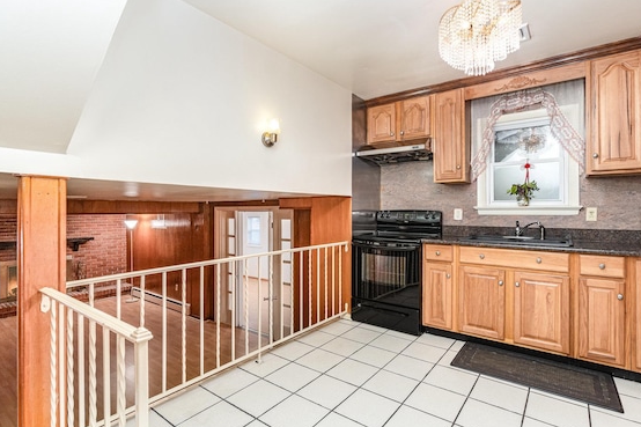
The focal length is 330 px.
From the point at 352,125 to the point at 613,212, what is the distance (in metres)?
2.49

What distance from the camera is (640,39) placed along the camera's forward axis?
7.36 feet

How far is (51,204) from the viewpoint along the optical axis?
5.40 ft

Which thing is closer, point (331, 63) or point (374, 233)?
point (331, 63)

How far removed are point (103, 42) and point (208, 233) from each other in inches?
174

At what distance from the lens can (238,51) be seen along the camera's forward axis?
7.66ft

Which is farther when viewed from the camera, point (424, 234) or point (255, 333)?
point (255, 333)

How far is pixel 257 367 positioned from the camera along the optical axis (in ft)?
8.30

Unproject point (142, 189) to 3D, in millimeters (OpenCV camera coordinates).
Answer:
(-1238, -173, 2398)

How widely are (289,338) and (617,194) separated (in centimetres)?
304

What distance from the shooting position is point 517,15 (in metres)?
1.66

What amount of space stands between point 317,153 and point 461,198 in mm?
1586

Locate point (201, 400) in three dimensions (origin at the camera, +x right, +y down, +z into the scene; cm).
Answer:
(-72, 115, 211)

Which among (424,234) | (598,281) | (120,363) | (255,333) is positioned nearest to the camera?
(120,363)

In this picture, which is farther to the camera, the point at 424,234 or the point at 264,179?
the point at 424,234

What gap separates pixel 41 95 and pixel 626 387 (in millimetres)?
3610

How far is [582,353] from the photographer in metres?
2.31

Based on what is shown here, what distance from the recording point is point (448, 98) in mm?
3171

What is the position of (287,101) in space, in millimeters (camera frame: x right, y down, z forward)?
(-265, -930, 2736)

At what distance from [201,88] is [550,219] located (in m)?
3.07

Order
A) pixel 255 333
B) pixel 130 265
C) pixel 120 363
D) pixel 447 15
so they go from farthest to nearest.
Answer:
pixel 130 265 → pixel 255 333 → pixel 447 15 → pixel 120 363

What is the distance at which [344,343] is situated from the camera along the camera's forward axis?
116 inches

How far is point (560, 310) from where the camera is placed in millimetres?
2403
